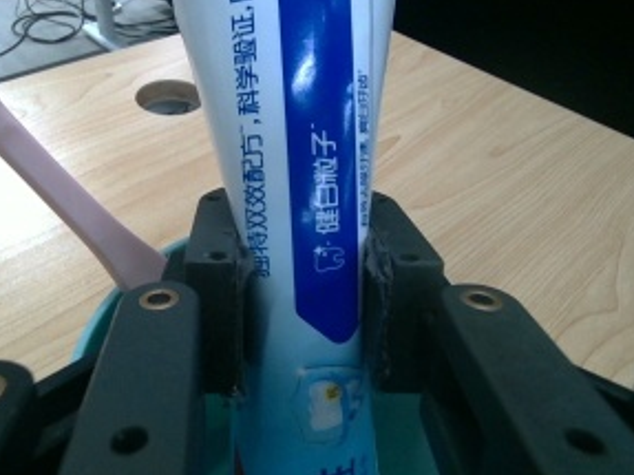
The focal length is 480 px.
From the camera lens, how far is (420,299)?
0.079m

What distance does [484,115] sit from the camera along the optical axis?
0.381m

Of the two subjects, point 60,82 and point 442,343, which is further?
point 60,82

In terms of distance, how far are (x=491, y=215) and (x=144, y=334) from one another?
26.6 centimetres

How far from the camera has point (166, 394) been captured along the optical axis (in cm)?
5.4

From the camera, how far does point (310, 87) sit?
74mm

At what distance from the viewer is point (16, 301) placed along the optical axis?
198 millimetres

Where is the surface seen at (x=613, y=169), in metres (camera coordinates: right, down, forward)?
(0.203, -0.048, 0.355)

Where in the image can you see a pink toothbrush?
(49, 177)

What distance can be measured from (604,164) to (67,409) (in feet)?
1.260

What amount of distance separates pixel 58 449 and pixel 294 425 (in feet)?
0.131

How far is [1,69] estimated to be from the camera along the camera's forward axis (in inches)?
52.38

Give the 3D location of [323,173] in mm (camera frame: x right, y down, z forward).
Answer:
(1, -10, 78)

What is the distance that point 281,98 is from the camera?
7.4cm

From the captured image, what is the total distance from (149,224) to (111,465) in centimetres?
21.4

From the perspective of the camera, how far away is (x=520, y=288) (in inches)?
10.14

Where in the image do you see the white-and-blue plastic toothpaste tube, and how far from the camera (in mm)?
[310,157], 77 mm

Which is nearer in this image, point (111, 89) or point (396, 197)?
point (396, 197)

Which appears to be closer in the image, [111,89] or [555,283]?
[555,283]
